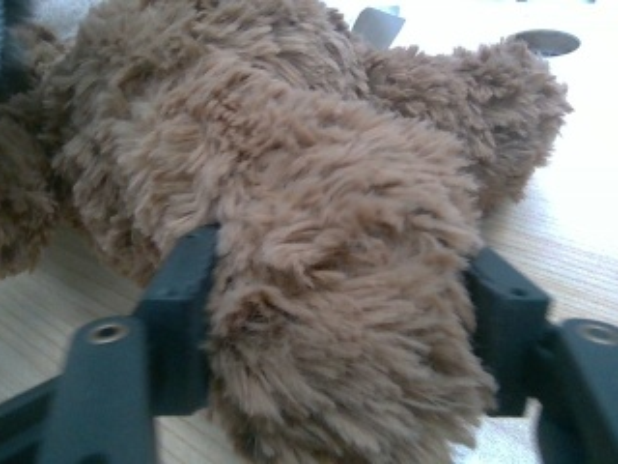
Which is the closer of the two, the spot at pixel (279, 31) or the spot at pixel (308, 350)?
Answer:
Closer: the spot at pixel (308, 350)
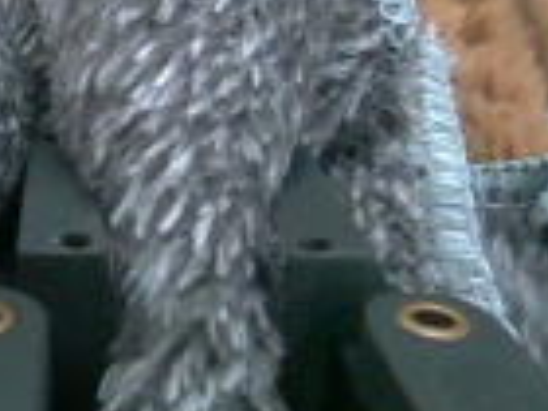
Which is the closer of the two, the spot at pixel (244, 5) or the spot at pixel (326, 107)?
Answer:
Closer: the spot at pixel (244, 5)
